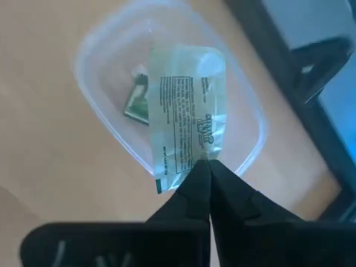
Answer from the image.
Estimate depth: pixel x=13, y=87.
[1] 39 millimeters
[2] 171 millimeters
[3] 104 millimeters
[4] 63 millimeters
2
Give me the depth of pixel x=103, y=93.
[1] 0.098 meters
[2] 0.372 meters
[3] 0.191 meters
3
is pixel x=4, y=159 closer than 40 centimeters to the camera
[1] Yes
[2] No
1
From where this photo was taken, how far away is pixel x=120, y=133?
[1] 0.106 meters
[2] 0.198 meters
2
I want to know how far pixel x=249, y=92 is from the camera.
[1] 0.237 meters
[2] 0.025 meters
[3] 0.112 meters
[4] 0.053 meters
1
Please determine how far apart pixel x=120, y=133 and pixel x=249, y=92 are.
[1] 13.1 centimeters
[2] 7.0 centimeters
1
